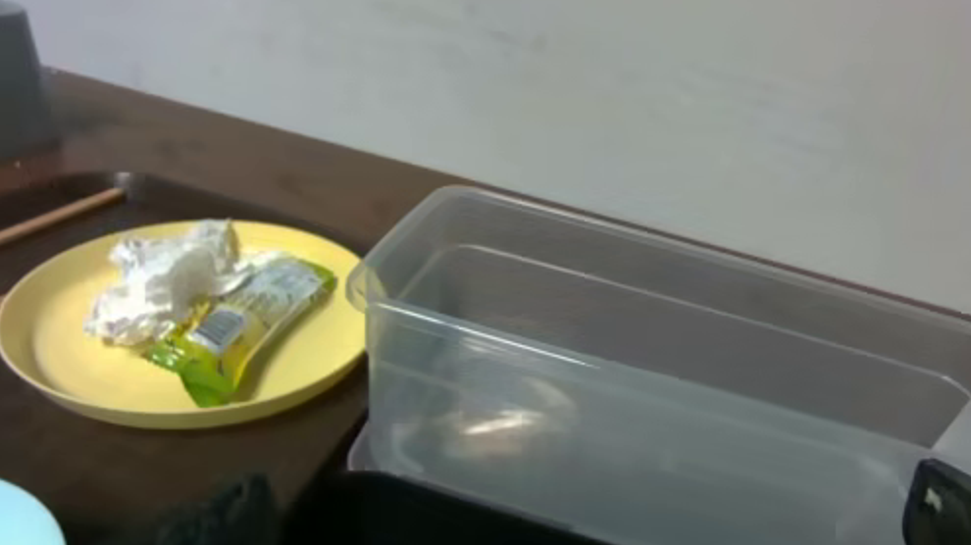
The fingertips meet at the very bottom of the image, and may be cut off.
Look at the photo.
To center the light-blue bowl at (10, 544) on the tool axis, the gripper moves 0.18 m to the left and 0.09 m down.
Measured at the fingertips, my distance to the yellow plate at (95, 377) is 0.32 m.
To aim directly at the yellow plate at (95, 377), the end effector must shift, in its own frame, down.
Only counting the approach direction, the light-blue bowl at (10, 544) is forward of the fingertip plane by 0.08 m.
